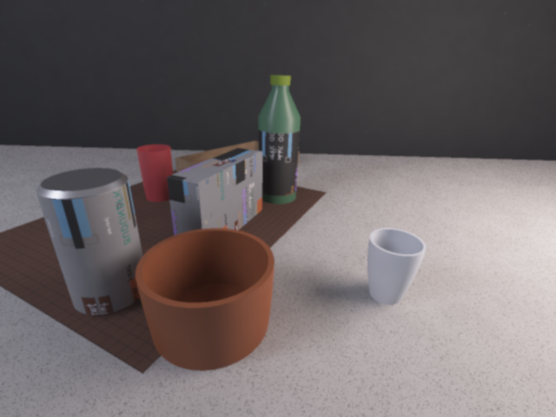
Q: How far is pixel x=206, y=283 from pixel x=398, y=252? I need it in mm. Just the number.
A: 202
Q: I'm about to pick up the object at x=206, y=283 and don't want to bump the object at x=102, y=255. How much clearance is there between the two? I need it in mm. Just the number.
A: 23
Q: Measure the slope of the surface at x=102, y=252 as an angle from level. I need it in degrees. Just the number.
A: 90
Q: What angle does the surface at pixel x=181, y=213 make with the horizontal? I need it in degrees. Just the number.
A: 90
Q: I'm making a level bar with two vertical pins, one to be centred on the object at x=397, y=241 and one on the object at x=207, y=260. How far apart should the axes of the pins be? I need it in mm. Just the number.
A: 176
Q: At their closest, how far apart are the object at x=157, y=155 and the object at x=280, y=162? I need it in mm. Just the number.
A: 143
